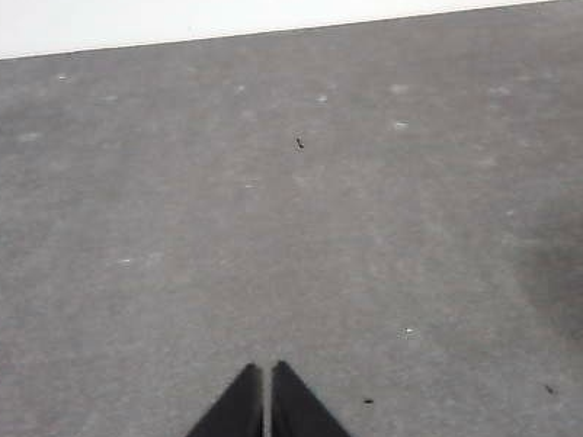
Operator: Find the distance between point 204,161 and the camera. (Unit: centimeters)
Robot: Approximately 46.0 centimeters.
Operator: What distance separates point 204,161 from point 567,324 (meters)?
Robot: Somewhere around 0.258 meters.
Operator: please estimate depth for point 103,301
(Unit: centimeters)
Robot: Somewhere near 33.4 centimeters.
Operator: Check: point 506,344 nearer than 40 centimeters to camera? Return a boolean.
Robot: true
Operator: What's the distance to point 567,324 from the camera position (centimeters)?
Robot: Approximately 30.3 centimeters.
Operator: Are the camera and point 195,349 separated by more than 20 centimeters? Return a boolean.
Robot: true
